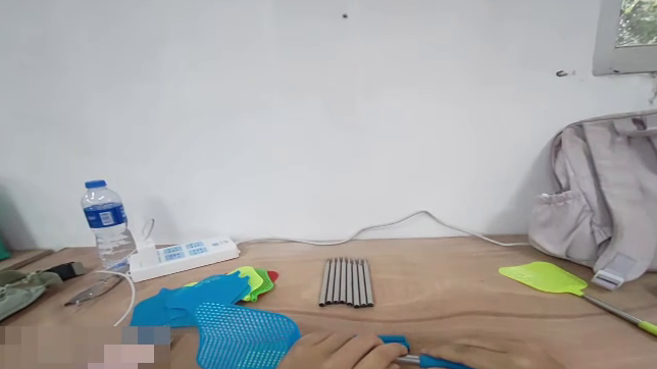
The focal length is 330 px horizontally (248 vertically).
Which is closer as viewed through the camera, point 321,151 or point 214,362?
point 214,362

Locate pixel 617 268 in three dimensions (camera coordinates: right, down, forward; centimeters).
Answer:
(42.9, 16.4, 48.0)

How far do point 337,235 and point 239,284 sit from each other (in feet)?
0.87

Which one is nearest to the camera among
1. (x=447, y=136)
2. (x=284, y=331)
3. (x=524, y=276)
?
(x=284, y=331)

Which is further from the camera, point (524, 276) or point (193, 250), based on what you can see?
point (193, 250)

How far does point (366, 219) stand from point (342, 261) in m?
0.14

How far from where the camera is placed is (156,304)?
0.51m

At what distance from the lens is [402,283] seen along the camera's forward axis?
1.750 feet

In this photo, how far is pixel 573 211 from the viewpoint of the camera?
56.3 cm

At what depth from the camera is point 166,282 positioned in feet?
1.90

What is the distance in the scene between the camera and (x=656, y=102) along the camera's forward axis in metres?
0.65

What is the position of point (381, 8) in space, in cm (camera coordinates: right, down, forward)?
(9.6, -42.2, 59.2)

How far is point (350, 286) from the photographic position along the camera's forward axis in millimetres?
533

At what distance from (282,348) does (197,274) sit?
364 millimetres

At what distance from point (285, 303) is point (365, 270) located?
16.5 cm

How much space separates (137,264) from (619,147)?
0.94 m

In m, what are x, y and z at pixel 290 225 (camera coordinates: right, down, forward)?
(-0.084, 0.121, 0.719)

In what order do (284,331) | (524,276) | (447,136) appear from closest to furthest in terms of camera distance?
(284,331) < (524,276) < (447,136)

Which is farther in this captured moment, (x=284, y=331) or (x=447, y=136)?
(x=447, y=136)

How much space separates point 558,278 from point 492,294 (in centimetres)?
13.4

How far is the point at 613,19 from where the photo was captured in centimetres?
63.2

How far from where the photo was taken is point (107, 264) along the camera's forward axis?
0.67 metres

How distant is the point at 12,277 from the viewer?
0.62 m
